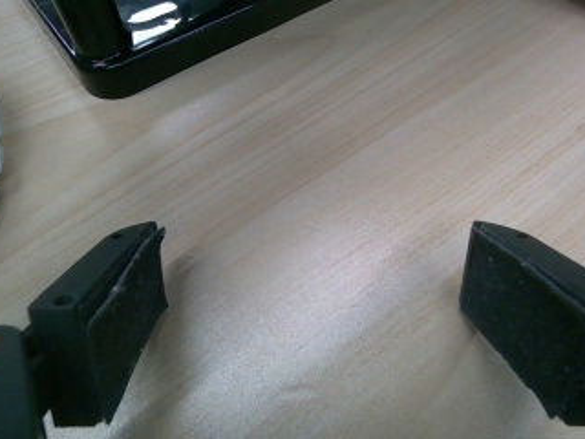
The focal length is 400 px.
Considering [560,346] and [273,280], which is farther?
[273,280]

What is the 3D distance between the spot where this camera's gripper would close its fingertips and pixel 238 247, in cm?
2.0

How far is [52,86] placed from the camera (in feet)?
0.448

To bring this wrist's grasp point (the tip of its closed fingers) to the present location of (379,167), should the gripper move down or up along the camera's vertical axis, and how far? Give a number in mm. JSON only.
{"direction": "up", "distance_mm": 24}

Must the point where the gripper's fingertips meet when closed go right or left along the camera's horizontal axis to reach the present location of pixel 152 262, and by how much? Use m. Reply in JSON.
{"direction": "left", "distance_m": 0.034}

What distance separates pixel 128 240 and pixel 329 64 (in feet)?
0.339

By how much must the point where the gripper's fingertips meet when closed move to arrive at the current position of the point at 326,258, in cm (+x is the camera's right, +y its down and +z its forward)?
(0.5, 0.3, -0.3)

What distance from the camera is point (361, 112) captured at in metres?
0.137

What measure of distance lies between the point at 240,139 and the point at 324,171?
0.029 m

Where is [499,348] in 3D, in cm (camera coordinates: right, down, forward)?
(4.1, 2.6, 8.1)

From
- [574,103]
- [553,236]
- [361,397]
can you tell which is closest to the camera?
[361,397]

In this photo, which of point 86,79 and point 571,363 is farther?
point 86,79

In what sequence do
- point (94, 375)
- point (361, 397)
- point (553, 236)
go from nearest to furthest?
point (94, 375), point (361, 397), point (553, 236)

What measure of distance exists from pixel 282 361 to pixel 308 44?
0.116 metres

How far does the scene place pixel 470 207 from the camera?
0.395ft

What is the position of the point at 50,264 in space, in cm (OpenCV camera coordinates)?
(-6.6, 1.2, 10.5)

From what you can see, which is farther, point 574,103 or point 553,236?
point 574,103

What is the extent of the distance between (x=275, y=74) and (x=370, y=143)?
1.75 inches

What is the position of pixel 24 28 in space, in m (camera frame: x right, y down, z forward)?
(-0.106, -0.075, 0.151)

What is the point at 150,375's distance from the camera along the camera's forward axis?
94 millimetres

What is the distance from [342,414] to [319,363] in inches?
0.49

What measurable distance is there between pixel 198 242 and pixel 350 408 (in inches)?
2.27

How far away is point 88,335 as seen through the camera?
0.058 m

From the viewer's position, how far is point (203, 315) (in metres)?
0.101

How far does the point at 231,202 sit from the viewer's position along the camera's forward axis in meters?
0.117

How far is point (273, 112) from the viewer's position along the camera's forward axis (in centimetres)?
13.5

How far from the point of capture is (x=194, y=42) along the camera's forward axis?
0.453 feet
